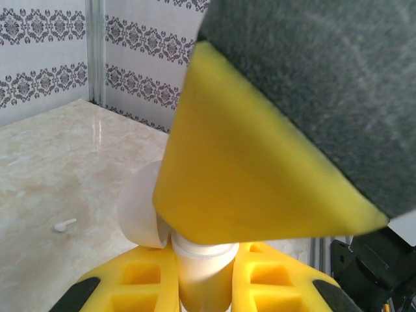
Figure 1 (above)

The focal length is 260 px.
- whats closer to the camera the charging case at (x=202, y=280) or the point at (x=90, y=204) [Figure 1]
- the charging case at (x=202, y=280)
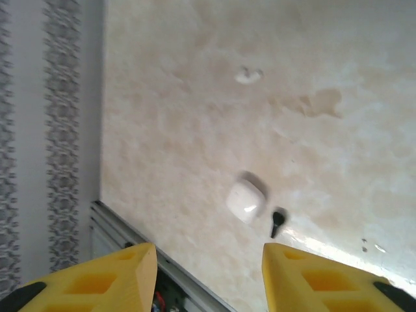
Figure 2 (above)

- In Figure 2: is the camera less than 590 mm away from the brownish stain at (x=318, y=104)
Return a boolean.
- true
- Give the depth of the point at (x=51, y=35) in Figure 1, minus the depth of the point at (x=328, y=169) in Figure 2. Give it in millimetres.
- 382 mm
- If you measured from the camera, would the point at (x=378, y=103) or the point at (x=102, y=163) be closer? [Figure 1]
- the point at (x=378, y=103)
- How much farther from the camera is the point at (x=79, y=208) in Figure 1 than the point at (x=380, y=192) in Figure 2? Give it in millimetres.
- 223 mm
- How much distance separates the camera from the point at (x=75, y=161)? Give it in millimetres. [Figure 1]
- around 533 mm
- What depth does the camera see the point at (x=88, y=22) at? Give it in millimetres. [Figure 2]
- around 607 mm
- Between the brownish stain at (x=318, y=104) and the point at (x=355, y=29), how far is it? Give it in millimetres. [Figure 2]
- around 68 mm
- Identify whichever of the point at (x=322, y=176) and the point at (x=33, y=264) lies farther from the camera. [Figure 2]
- the point at (x=33, y=264)
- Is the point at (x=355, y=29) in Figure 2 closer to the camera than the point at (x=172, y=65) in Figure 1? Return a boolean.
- true
